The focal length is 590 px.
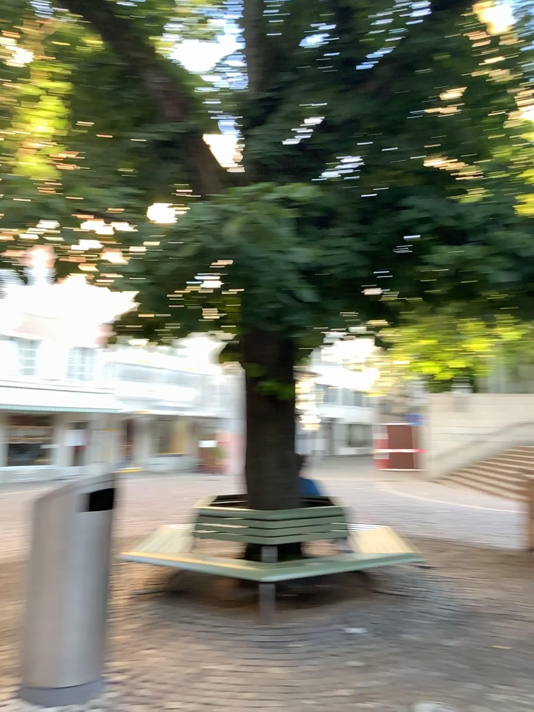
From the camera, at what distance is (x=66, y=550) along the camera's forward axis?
3.10 m

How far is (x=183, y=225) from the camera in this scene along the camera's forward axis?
4.04 meters

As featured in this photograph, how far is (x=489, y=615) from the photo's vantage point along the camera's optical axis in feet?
14.8

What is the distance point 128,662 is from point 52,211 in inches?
116

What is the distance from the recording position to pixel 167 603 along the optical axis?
4703 mm

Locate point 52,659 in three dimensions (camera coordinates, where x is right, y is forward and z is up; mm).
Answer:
(-1137, 3160, -1659)

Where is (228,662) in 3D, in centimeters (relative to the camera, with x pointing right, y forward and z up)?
(-23, 361, -191)

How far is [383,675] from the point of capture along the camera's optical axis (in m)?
3.44

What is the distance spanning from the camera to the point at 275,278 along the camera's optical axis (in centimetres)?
472

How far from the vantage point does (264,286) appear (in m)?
4.89

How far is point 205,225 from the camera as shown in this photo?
3893mm

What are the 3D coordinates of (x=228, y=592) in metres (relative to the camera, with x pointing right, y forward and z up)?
(-0.32, 4.95, -2.04)

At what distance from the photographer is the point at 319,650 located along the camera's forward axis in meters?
3.79

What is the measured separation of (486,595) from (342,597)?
4.09 ft
